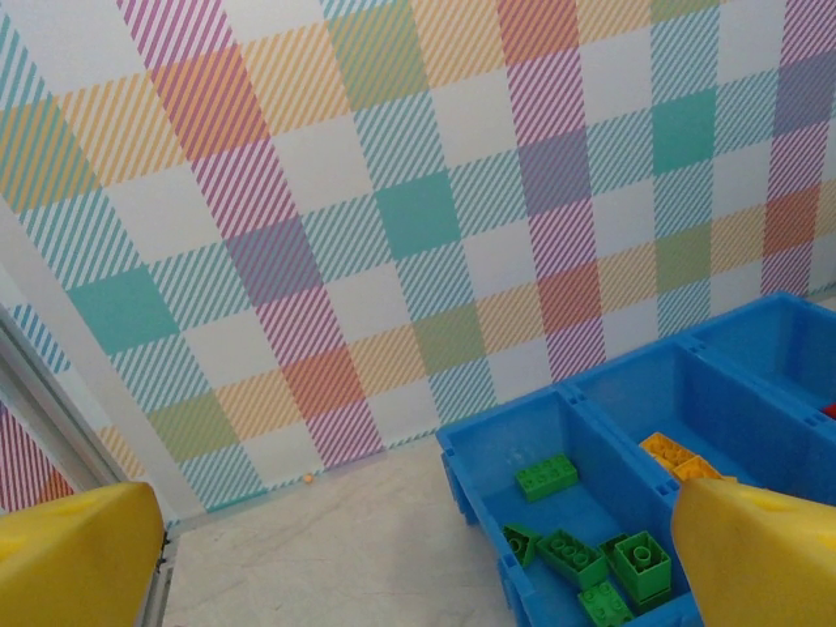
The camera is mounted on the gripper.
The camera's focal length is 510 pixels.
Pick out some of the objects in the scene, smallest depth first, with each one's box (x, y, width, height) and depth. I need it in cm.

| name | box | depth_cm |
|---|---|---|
| green toy brick | [614, 532, 57, 71] | 43.0 |
| green toy brick | [631, 588, 42, 27] | 43.9 |
| green toy brick | [537, 530, 70, 60] | 45.9 |
| blue plastic bin | [438, 295, 398, 332] | 49.5 |
| green toy brick | [503, 525, 38, 42] | 50.9 |
| orange toy brick | [640, 432, 55, 36] | 56.7 |
| green toy brick | [515, 455, 64, 48] | 56.9 |

